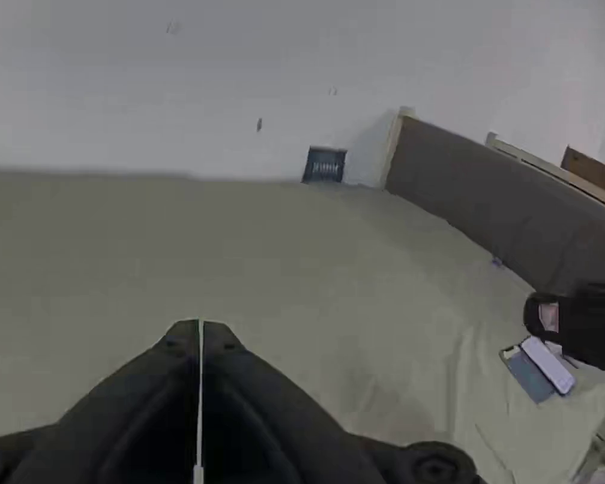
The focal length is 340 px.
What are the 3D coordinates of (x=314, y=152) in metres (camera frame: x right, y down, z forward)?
(0.054, -0.335, 1.274)

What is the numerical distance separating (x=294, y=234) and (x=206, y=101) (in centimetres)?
52.7

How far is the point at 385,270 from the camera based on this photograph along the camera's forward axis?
805 mm

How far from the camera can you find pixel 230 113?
104.4 centimetres

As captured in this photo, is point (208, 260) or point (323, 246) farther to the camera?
point (323, 246)

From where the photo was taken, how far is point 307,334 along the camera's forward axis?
1.830 feet

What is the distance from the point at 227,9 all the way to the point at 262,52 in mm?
185

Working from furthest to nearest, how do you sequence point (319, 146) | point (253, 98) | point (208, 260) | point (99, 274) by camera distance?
point (319, 146) > point (253, 98) > point (208, 260) > point (99, 274)

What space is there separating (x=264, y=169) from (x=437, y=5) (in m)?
1.063

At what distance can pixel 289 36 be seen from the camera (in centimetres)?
99.9

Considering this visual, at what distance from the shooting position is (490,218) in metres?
0.971

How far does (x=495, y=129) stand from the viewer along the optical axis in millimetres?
1760

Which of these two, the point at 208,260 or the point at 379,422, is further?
the point at 208,260

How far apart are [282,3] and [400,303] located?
95.0 cm

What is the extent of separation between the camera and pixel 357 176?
1429mm

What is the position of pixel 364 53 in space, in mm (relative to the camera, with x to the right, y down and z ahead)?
(271, -688, 1160)

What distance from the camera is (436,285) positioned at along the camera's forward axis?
79.3 cm

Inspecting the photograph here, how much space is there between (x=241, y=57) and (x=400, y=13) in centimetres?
70.2

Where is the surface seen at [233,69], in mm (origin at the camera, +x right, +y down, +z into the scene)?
(-200, -547, 974)

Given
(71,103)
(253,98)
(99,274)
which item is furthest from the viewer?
(253,98)

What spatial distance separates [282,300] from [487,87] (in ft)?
5.471

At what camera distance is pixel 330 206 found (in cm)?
107.0

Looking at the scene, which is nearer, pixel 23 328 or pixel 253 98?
pixel 23 328
